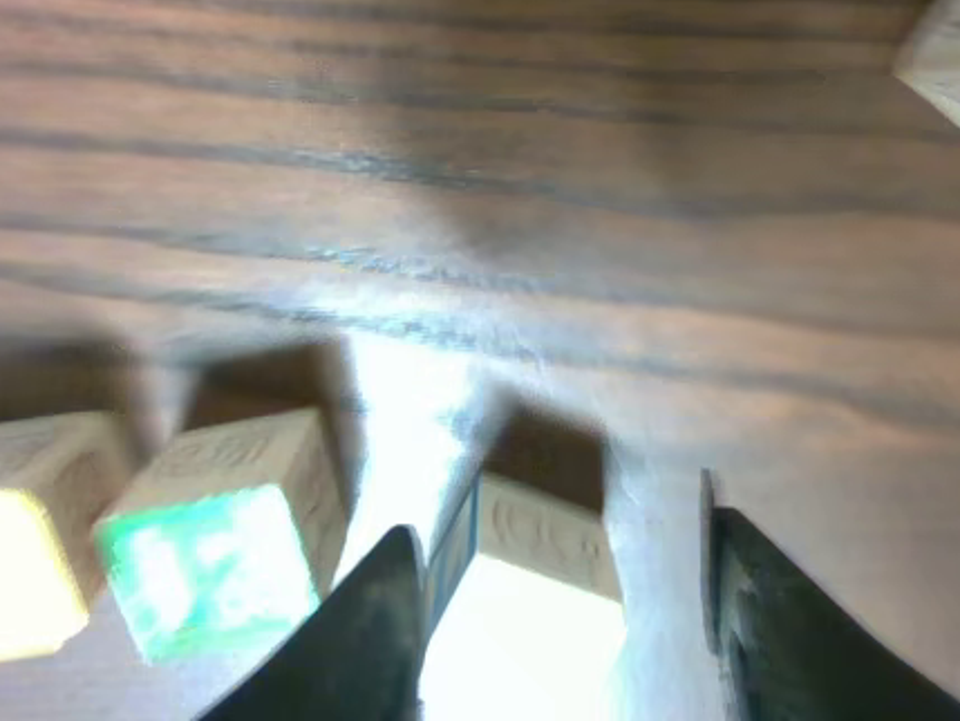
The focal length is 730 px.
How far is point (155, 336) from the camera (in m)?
0.140
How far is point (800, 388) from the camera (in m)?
0.153
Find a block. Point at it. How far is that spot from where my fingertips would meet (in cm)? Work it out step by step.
Where the fingertips would meet: at (546, 581), depth ~ 9.5 cm
Block: at (224, 527), depth ~ 12.0 cm
Ahead = object depth - fingertip depth = 12.0 - 9.5 = 2.5 cm
Right of the fingertips ~ -5.3 cm
Down from the fingertips ~ 0.1 cm
Distance = sqrt(ahead**2 + right**2 + down**2) = sqrt(2.5**2 + (-5.3)**2 + 0.1**2) = 5.9 cm
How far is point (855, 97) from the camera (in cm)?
13.5
